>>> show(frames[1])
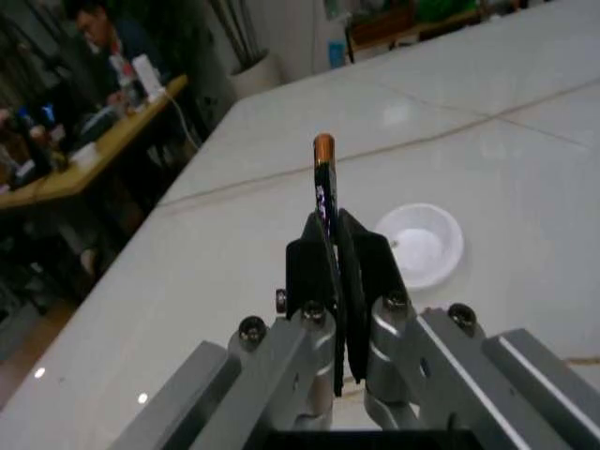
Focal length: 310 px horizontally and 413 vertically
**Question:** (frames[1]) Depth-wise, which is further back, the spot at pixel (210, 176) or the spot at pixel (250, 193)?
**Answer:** spot at pixel (210, 176)

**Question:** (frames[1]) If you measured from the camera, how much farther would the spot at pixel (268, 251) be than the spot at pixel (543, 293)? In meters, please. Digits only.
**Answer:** 0.169

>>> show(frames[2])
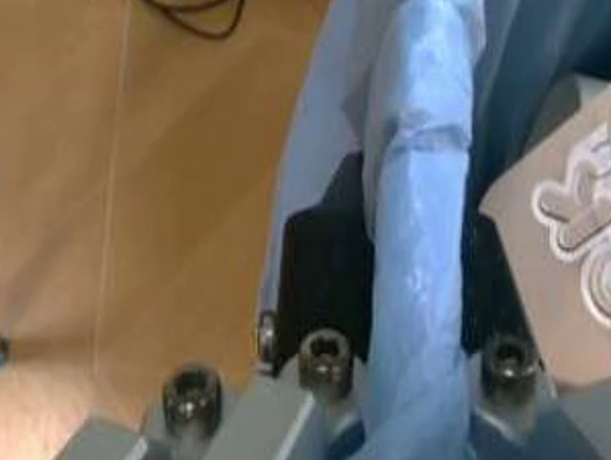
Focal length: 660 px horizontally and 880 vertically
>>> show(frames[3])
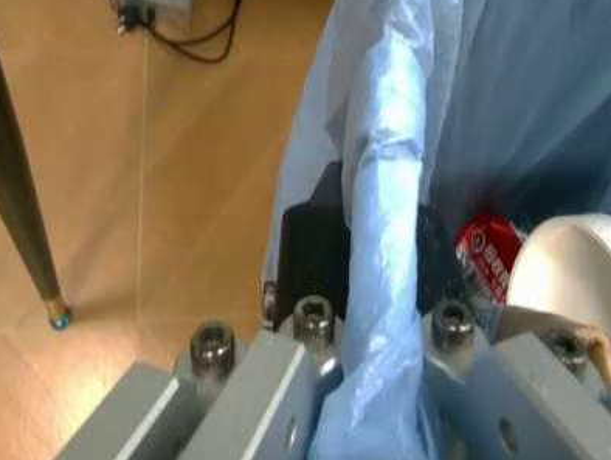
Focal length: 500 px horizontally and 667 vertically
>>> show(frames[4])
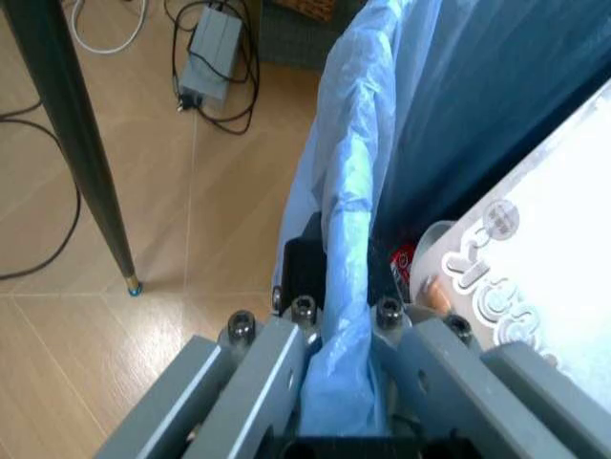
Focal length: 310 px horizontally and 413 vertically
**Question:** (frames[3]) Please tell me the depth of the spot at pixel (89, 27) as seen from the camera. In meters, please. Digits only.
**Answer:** 0.901

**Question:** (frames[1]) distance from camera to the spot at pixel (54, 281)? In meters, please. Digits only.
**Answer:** 1.769

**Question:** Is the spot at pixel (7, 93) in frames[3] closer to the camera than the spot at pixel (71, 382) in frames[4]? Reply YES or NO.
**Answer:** YES

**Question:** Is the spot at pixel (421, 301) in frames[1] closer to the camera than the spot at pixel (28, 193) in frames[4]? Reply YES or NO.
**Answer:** YES

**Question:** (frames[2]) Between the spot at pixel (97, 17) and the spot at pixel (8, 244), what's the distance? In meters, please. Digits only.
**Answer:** 0.259

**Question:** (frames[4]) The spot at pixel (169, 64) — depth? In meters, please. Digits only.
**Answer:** 0.909

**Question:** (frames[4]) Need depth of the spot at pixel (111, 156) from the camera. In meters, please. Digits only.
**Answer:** 0.801

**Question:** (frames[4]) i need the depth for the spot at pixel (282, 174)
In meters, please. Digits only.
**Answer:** 0.901

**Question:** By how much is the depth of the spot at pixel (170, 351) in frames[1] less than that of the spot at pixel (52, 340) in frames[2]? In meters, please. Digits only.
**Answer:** 0.421

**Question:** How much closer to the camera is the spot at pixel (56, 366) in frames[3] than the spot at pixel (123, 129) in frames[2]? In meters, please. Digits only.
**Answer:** 0.117

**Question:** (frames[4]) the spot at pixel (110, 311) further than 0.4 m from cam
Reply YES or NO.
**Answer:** YES

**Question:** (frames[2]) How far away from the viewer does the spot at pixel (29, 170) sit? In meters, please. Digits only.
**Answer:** 0.835

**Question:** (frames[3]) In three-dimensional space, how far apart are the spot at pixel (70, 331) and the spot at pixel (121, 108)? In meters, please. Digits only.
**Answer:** 0.292

